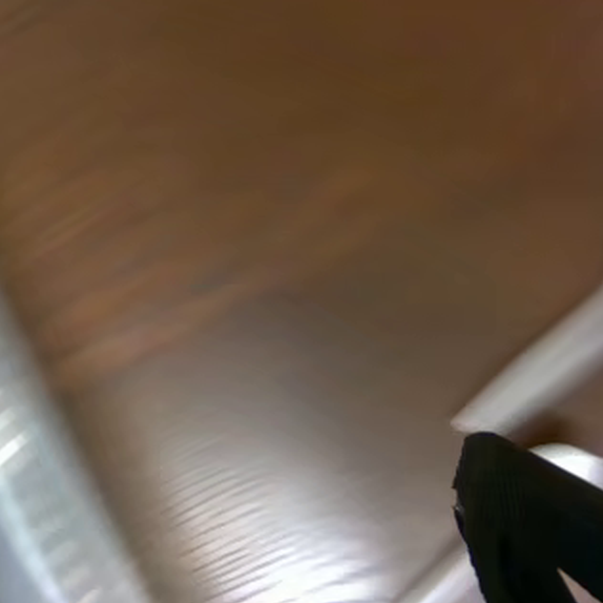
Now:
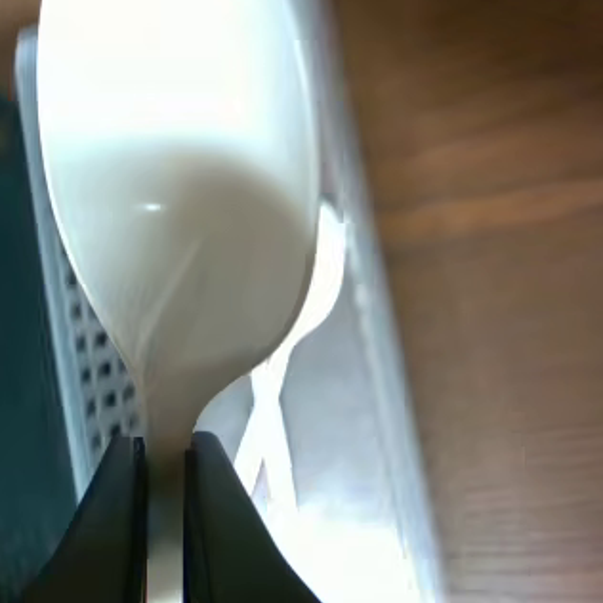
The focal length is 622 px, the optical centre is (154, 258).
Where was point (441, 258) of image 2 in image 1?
[103, 388]
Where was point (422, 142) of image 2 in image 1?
[59, 301]
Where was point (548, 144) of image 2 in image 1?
[145, 280]
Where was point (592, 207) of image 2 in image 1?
[189, 320]
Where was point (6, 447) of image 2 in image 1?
out of view
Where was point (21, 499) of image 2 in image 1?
out of view
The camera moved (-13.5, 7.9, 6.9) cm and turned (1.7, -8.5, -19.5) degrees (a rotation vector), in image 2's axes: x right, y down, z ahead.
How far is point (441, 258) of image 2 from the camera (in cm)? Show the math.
In image 1: (103, 388)
Lens distortion: small
With the camera's turn undone = (103, 388) rotated by (-1.7, 8.5, 19.5) degrees = (150, 397)
Shift in x = 150 - 441 = -291 px
Pixels from centre = 150 - 154 = -4 px
Depth = (focal length * move right - pixels from centre * move ahead) / shift = (622 * (-13.5) - (-4) * 6.9) / (-291) = (-8397 - (-27.6)) / (-291) = -8369.4 / (-291) = 28.8 cm
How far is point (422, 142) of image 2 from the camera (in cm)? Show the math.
In image 1: (59, 301)
Lens distortion: small
With the camera's turn undone = (59, 301) rotated by (-1.7, 8.5, 19.5) degrees = (138, 300)
Shift in x = 138 - 422 = -284 px
Pixels from centre = 138 - 154 = -16 px
Depth = (focal length * move right - pixels from centre * move ahead) / shift = (622 * (-13.5) - (-16) * 6.9) / (-284) = (-8397 - (-110.4)) / (-284) = -8286.6 / (-284) = 29.2 cm
